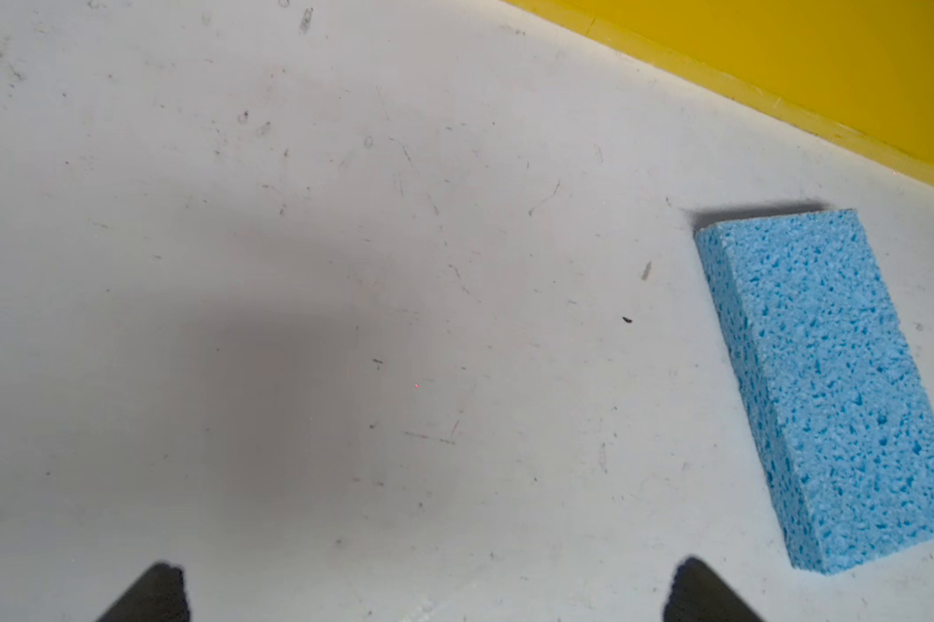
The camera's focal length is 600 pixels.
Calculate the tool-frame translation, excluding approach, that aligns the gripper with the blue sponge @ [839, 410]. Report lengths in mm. 156 mm to the right, then 66 mm down
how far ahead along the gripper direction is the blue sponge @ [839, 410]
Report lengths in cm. Approx. 11.3 cm
